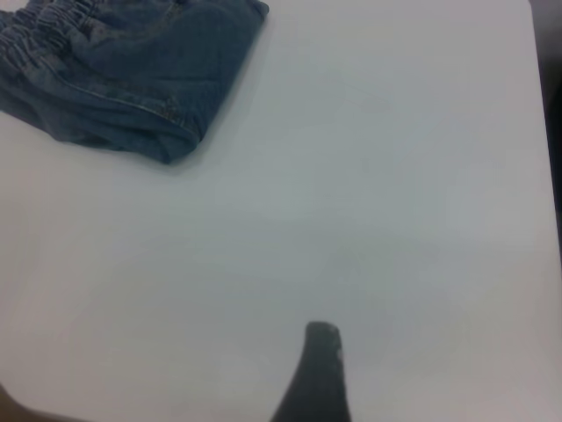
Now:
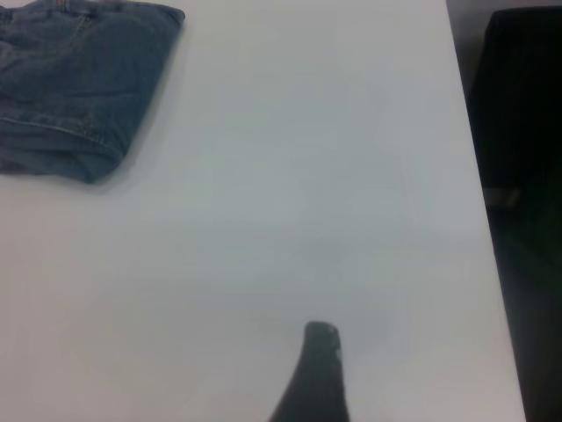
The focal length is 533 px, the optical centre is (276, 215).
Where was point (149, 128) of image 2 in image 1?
[226, 116]
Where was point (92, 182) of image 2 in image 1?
[168, 162]
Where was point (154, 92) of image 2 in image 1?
[233, 82]
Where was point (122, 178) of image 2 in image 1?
[196, 161]
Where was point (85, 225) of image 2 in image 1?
[158, 203]
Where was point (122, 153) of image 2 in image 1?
[199, 138]
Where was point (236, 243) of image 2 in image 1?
[301, 236]
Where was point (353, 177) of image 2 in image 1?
[423, 184]
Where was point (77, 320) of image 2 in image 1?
[144, 292]
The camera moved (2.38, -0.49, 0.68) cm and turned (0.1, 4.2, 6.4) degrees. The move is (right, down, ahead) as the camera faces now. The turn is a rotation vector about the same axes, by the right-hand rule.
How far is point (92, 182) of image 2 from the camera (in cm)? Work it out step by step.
Match in image 1: (168, 162)
Lens distortion: small
With the camera's turn undone = (168, 162) rotated by (-0.1, -4.2, -6.4) degrees = (121, 177)
Disparity in x = 121 - 92 = 29 px
Pixels from centre = 121 - 276 = -155 px
Depth = (focal length * move right - pixels from centre * move ahead) / disparity = (533 * 2.38 - (-155) * 0.68) / 29 = (1268.54 - (-105.4)) / 29 = 1373.94 / 29 = 47.4 cm
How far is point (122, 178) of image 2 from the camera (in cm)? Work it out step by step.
Match in image 1: (196, 161)
Lens distortion: small
With the camera's turn undone = (196, 161) rotated by (-0.1, -4.2, -6.4) degrees = (150, 173)
Disparity in x = 150 - 122 = 28 px
Pixels from centre = 150 - 276 = -126 px
Depth = (focal length * move right - pixels from centre * move ahead) / disparity = (533 * 2.38 - (-126) * 0.68) / 28 = (1268.54 - (-85.68)) / 28 = 1354.22 / 28 = 48.4 cm
